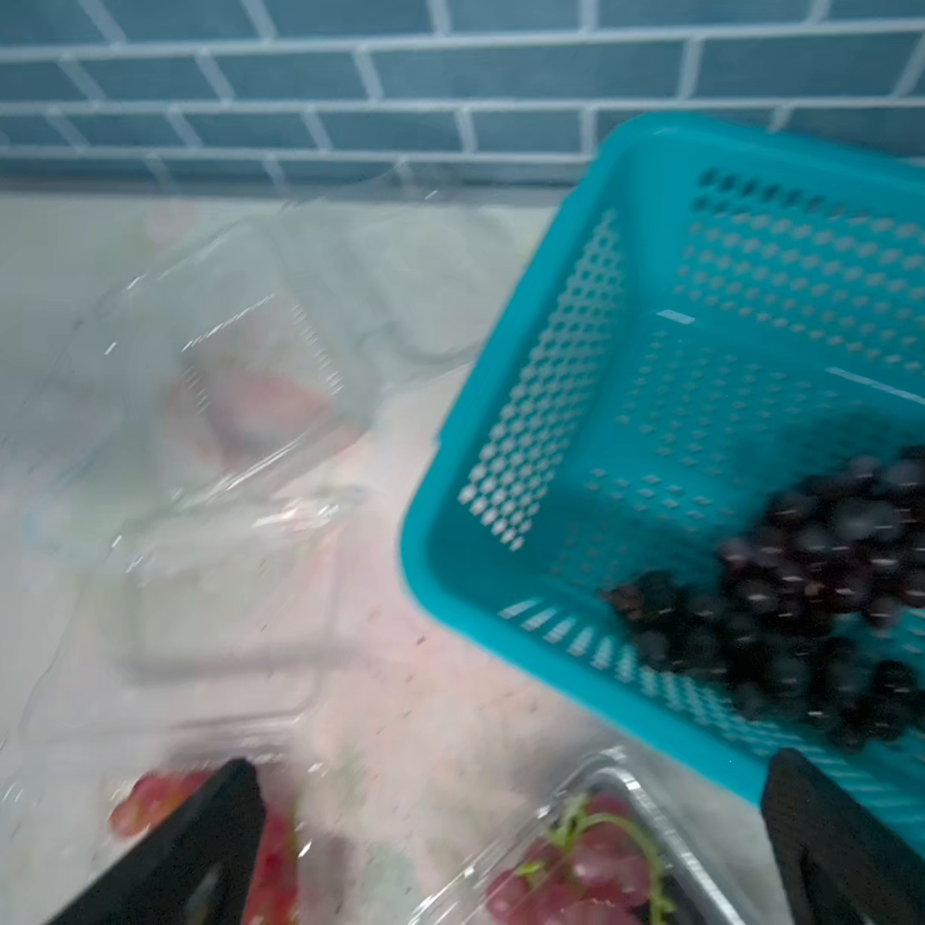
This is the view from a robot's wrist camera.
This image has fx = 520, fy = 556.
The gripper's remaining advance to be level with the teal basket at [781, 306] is 26 cm.
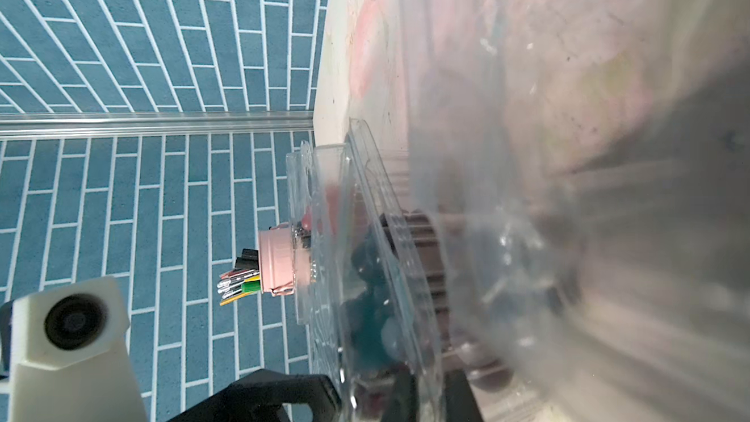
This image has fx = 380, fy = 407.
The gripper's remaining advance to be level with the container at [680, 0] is 3 cm.
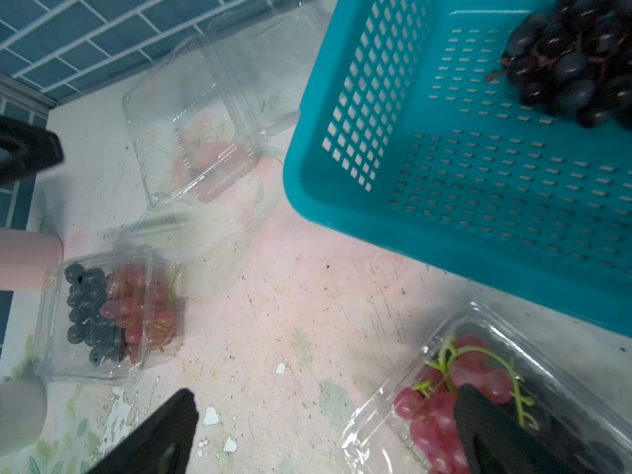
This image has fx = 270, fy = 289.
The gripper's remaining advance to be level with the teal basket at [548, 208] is 13 cm.
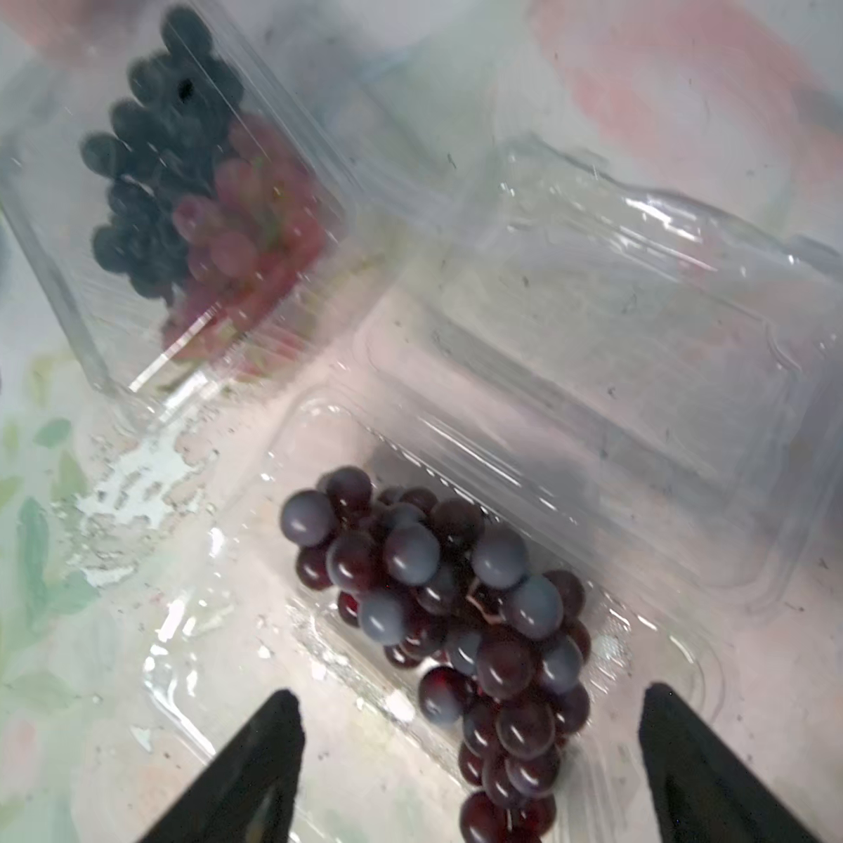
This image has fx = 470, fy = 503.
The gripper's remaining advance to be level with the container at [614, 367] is 13 cm.
